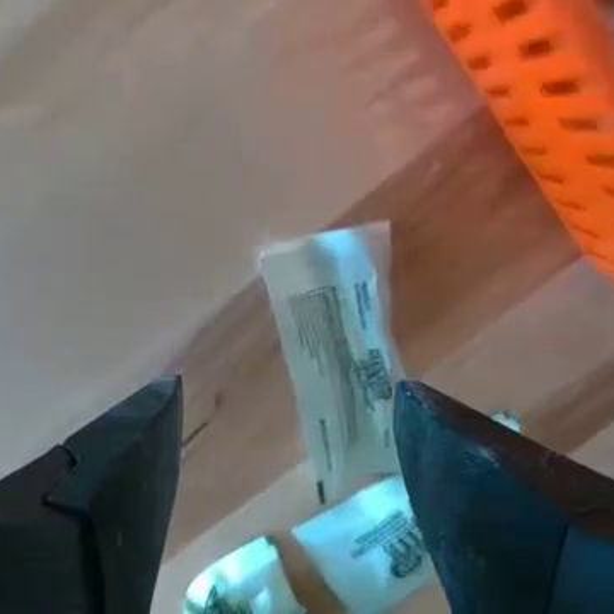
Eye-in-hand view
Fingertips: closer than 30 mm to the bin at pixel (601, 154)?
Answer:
No.
